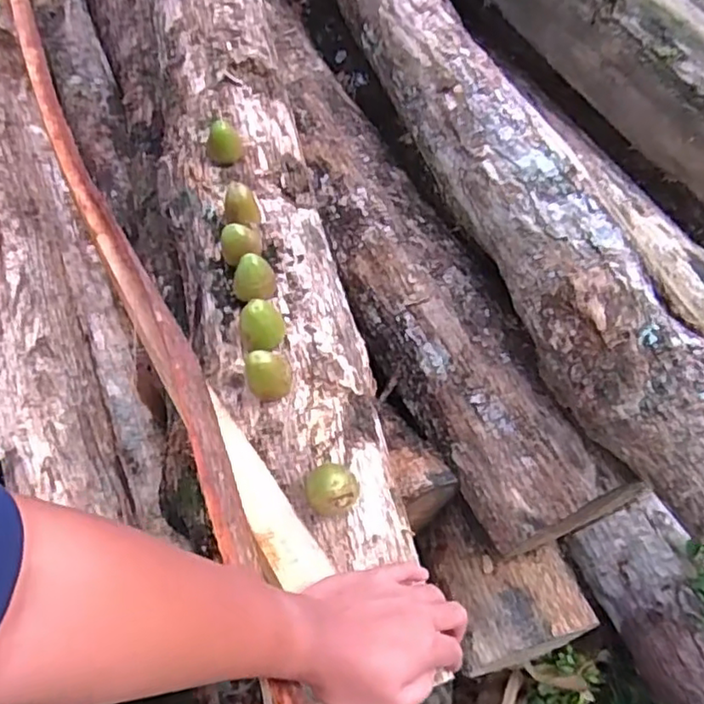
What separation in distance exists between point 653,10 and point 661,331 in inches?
19.12

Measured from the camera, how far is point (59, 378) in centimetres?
83.1

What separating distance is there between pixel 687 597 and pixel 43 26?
1569 mm

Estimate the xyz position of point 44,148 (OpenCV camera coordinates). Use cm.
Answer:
(-54.5, -36.1, 111.0)

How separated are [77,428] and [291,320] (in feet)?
1.133

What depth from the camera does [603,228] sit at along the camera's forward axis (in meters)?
0.674

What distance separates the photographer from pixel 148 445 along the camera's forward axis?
0.855 m

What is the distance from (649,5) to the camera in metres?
0.817

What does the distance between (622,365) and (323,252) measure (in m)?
0.358

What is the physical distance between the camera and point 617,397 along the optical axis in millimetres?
604

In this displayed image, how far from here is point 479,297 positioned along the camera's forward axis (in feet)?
2.602

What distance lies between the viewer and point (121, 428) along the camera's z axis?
33.68 inches

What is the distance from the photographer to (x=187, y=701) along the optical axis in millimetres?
1191

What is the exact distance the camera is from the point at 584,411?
632 millimetres

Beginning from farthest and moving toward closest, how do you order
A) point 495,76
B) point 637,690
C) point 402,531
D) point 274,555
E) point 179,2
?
1. point 637,690
2. point 179,2
3. point 495,76
4. point 402,531
5. point 274,555

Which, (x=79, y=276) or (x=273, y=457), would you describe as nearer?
(x=273, y=457)

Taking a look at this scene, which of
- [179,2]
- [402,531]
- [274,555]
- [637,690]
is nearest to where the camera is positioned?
[274,555]

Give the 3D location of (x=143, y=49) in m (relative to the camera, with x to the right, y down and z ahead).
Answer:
(-0.360, -0.521, 1.078)

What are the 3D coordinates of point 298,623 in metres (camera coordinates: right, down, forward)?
(-0.037, 0.186, 0.428)

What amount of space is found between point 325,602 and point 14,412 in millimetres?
545

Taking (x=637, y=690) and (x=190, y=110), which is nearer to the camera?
(x=190, y=110)

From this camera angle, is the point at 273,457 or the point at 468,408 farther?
the point at 468,408

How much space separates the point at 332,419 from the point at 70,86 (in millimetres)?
987
